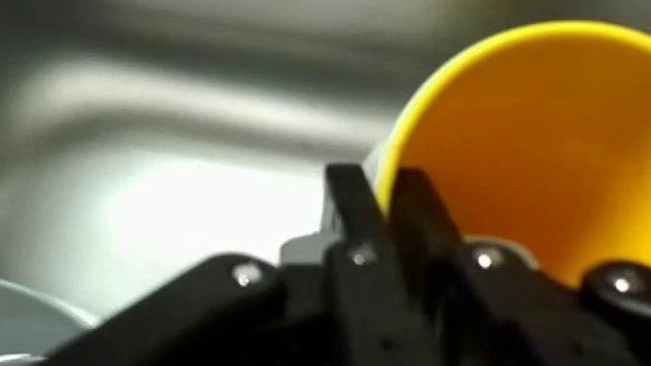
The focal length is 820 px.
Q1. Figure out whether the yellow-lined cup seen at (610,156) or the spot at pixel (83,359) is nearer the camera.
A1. spot at pixel (83,359)

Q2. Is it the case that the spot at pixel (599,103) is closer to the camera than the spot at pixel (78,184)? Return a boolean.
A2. True

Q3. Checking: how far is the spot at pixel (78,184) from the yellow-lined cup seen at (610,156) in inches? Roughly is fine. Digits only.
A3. 9

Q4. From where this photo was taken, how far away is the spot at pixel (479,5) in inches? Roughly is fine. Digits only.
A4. 10

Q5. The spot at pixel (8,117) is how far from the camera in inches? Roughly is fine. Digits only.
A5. 13

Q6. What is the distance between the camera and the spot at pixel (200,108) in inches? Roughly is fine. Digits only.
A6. 13

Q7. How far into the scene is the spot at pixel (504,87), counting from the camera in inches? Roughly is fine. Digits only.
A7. 7

